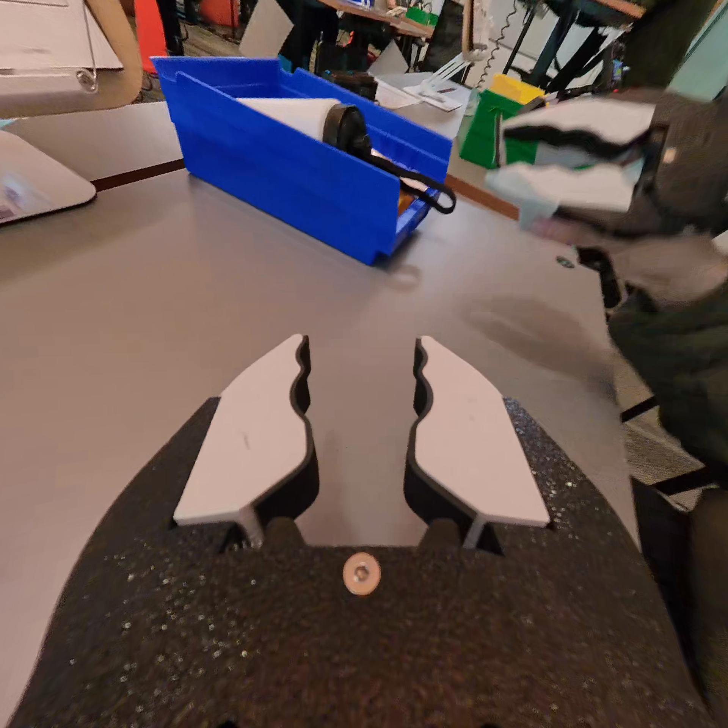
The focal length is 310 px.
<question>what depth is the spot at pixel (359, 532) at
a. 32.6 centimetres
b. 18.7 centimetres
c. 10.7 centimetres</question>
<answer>b</answer>
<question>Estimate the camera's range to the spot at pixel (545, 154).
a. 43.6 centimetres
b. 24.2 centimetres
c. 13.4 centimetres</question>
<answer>b</answer>
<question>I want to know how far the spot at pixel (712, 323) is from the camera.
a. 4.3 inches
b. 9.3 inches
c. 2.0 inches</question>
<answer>b</answer>
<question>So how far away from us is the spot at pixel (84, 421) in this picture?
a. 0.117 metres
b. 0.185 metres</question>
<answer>b</answer>
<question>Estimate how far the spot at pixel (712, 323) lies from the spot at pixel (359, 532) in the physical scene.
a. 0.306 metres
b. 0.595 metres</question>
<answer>a</answer>
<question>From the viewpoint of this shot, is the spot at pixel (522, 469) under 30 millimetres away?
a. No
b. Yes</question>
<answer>a</answer>
